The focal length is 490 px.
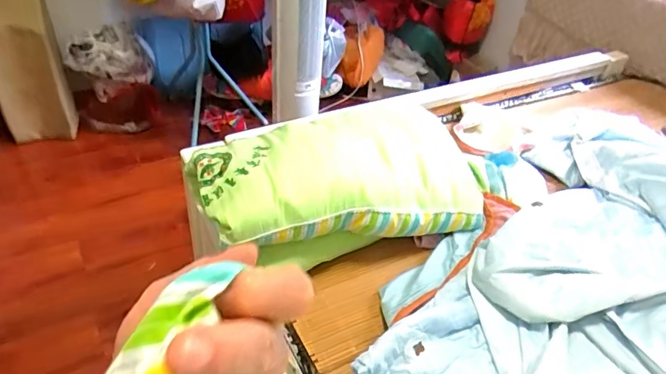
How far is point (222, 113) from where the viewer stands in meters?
1.843

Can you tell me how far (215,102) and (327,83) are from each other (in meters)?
0.438

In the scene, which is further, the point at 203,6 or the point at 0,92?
the point at 0,92

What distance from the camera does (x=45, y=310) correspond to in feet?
4.298

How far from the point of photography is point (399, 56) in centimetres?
204.8

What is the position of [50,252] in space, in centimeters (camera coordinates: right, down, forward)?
(-80.3, 18.6, 139.4)

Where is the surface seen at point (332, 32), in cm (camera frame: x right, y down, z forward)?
(-0.1, -55.7, 177.0)

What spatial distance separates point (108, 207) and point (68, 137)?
0.362m

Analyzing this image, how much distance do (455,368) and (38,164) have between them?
1506 mm

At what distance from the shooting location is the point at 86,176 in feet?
5.152

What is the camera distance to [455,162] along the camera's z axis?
3.293ft

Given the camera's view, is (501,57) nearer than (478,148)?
No

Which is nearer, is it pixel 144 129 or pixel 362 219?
pixel 362 219

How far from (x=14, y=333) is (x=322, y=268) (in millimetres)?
916

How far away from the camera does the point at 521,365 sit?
69.7 centimetres

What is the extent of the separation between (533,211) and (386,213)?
287 millimetres

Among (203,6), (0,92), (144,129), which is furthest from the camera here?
(144,129)

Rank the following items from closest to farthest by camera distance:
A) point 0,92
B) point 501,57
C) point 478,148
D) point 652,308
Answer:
point 652,308
point 478,148
point 0,92
point 501,57

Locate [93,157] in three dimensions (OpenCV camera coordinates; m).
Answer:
(-0.827, -0.103, 1.693)

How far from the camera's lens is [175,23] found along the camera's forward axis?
4.845 feet

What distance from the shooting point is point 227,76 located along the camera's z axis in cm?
171.9

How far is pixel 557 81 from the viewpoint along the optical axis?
4.698ft

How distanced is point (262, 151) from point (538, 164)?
2.222 feet
